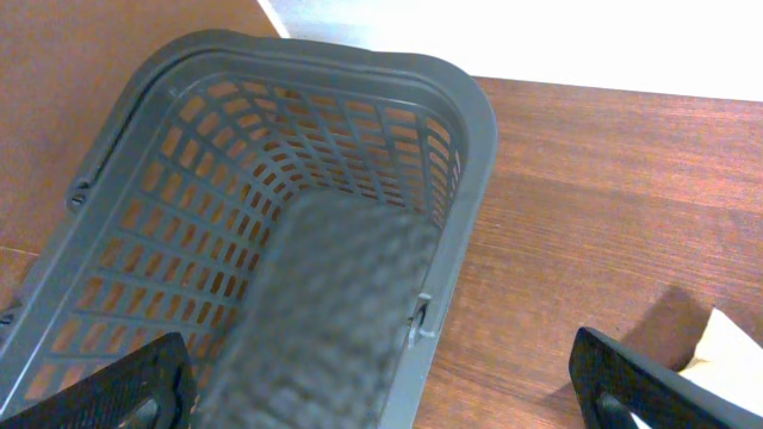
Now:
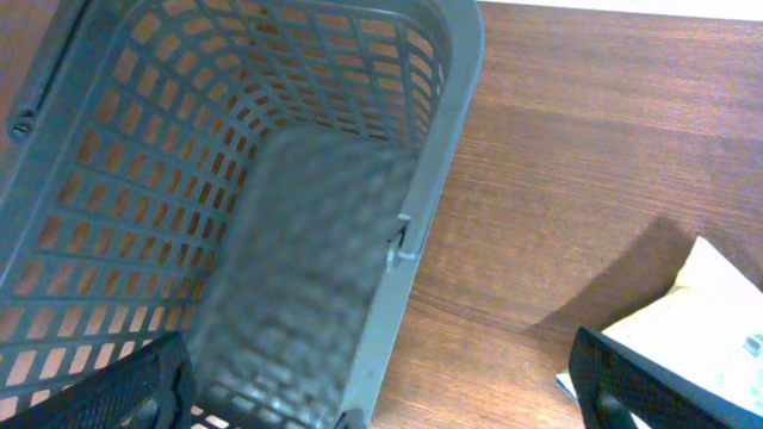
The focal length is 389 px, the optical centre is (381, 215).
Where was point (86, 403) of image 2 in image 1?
on the gripper
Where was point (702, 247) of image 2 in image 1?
[719, 319]
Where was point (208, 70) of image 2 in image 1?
[241, 143]
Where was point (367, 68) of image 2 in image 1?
[388, 146]
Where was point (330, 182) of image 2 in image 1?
[349, 245]
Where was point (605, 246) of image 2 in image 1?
[619, 314]
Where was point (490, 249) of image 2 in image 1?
[505, 314]
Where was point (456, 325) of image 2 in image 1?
[471, 392]
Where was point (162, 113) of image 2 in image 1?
[198, 181]
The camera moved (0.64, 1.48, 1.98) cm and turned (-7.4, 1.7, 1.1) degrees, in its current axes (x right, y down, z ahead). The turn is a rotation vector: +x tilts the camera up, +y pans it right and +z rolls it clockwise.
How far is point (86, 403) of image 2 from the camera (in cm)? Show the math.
Same point in image 1: it moves with the camera, so can't triangulate
Depth ≈ 6.4 cm
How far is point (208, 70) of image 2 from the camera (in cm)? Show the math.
Same point in image 1: (241, 143)
Lens distortion: small
Without the rotation = (241, 143) rotated by (7.4, -1.7, -1.1) degrees = (221, 91)
Parallax in y = 91 - 70 = 21 px
Pixels from centre = 91 - 215 = -124 px
Depth = (focal length · move down - pixels from centre · move ahead) / parallax = (389 · 1.48 - (-124) · 1.98) / 21 = (575.72 - (-245.52)) / 21 = 821.24 / 21 = 39.1 cm
